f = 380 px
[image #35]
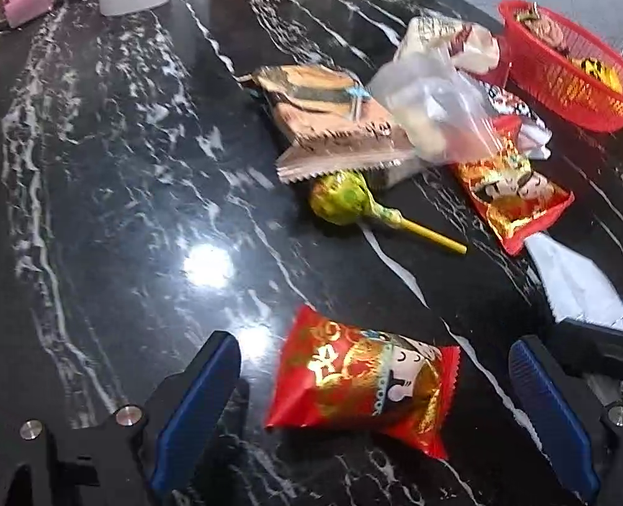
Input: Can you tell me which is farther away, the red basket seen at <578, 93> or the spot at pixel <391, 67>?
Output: The red basket seen at <578, 93>.
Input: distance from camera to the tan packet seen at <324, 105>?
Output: 18.1 cm.
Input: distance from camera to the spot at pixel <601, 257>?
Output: 18.6 cm.
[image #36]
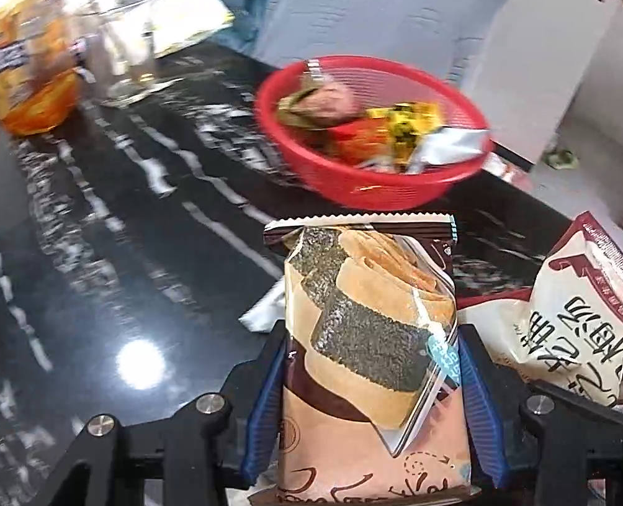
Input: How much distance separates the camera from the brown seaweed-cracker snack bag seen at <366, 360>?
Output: 10.3 cm.
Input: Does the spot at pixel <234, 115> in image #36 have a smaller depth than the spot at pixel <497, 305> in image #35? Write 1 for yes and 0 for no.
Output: 0
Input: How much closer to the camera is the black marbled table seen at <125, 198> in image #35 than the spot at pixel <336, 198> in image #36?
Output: 8.8 cm.
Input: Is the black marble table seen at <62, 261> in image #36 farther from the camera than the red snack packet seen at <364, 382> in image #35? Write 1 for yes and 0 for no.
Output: 1
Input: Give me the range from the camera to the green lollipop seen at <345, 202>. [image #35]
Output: 16.1 cm.
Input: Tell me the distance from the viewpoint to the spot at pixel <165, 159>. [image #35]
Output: 19.0 cm.
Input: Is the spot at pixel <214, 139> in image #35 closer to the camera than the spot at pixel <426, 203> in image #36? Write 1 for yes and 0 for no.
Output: 1
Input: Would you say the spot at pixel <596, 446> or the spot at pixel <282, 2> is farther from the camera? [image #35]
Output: The spot at pixel <282, 2>.
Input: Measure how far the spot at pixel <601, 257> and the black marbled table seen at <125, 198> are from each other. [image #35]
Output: 27.3 cm.
